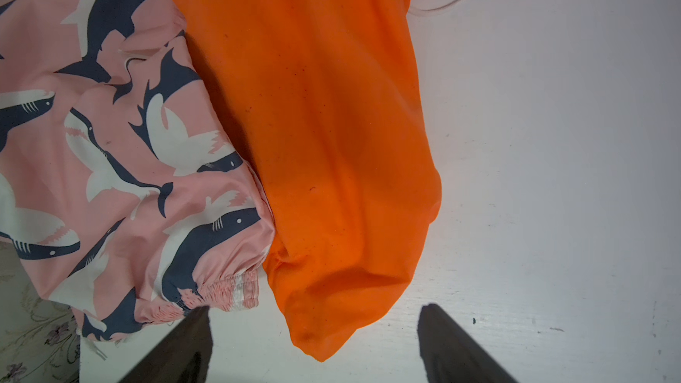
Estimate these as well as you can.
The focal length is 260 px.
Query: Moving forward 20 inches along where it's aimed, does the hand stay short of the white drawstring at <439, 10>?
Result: no
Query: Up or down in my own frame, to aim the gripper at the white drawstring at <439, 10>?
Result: up
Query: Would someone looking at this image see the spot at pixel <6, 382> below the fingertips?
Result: yes
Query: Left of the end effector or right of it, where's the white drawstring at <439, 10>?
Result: right
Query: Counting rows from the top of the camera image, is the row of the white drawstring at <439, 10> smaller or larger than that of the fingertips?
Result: smaller
